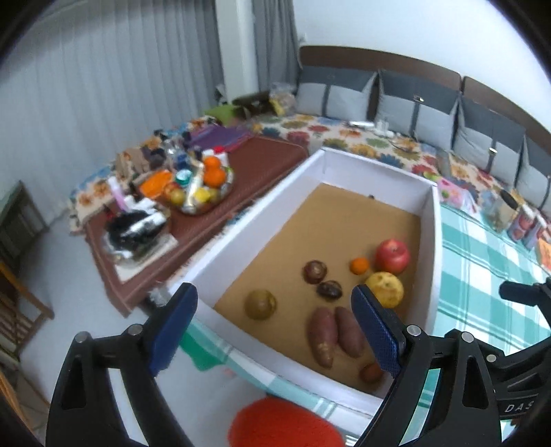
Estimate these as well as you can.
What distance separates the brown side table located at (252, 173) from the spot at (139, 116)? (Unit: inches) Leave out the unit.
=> 90.3
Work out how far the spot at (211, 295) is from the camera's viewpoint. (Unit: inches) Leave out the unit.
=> 12.3
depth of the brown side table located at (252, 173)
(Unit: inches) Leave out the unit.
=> 30.9
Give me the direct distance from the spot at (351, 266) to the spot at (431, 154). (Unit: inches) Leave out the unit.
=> 41.0
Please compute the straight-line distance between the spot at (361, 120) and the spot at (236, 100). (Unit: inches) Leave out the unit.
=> 33.0
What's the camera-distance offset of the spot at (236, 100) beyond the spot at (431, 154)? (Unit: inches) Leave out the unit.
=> 12.6
